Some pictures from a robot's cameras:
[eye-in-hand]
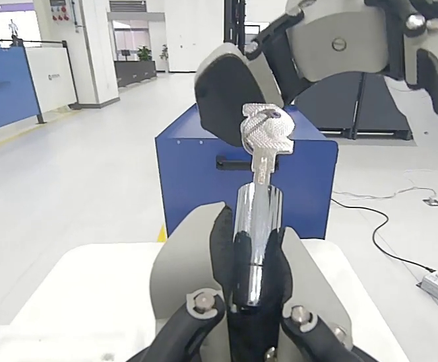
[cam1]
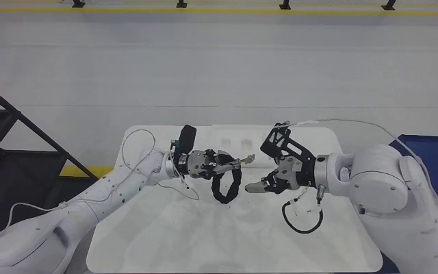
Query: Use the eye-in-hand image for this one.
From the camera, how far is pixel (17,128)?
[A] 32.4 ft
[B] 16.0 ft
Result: [B] 16.0 ft
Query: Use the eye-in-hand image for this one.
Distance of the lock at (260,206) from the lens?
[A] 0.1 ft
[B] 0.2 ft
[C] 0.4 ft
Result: [C] 0.4 ft
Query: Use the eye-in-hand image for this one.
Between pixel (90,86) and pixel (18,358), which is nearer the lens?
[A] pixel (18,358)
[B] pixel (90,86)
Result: [A] pixel (18,358)
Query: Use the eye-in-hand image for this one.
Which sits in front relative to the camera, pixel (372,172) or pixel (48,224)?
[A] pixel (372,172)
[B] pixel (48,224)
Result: [B] pixel (48,224)
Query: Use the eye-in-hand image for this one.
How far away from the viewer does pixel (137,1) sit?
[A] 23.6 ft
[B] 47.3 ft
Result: [A] 23.6 ft
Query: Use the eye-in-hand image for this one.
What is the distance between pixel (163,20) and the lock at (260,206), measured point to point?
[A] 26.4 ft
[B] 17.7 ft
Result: [A] 26.4 ft
